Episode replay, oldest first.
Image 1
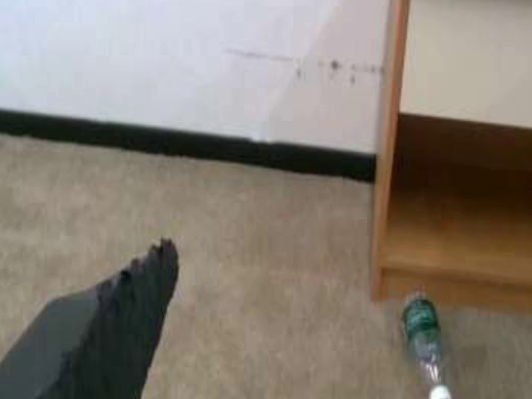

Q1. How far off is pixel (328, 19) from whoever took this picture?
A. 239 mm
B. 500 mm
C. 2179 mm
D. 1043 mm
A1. D

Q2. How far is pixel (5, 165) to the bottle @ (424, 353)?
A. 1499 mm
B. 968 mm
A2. B

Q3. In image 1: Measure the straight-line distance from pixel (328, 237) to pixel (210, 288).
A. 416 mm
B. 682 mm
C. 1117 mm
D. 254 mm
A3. D

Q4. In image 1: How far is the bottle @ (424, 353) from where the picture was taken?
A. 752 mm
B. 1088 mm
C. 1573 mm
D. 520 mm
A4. A

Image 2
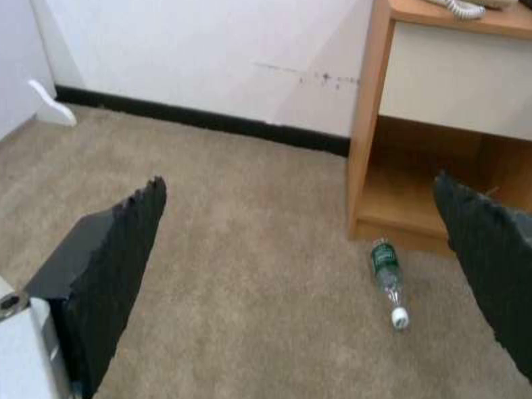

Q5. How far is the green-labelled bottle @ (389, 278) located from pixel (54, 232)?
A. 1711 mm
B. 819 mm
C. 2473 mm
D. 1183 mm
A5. B

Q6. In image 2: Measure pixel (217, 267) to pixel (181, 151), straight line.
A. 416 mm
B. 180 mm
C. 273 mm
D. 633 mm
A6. A

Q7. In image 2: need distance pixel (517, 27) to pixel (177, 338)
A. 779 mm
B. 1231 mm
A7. A

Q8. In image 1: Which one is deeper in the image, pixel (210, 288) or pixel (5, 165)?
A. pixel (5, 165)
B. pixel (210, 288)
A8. A

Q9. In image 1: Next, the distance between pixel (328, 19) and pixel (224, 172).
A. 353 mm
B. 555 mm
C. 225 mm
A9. A

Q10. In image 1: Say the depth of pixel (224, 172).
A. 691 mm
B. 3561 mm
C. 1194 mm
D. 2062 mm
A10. C

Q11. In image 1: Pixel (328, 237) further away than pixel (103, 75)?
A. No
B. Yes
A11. A

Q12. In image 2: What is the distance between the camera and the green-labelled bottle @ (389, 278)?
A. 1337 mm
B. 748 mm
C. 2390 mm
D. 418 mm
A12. B

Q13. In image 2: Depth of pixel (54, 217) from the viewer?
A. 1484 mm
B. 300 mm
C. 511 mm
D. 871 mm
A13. D

